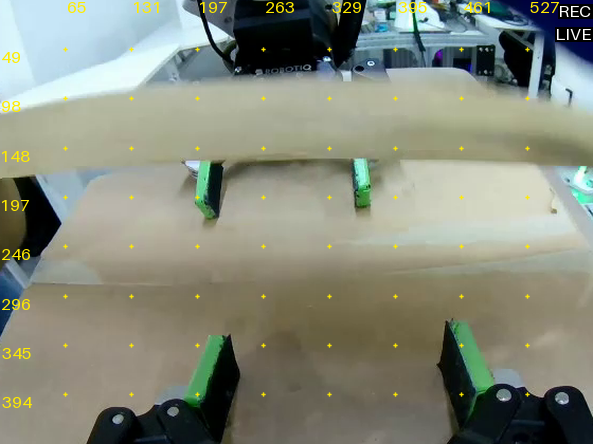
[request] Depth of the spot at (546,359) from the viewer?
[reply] approx. 13.4 cm
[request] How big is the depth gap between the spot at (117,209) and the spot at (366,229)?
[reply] approx. 4.5 cm
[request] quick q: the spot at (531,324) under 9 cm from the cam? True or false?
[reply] false
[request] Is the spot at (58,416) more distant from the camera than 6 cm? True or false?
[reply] true
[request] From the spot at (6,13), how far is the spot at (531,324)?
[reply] approx. 184.7 cm
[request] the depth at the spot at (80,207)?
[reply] approx. 26.5 cm
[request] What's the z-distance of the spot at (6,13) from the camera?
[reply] approx. 108.4 cm
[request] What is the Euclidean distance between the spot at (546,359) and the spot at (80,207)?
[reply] approx. 31.2 cm
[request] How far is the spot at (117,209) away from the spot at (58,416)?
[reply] approx. 15.3 cm
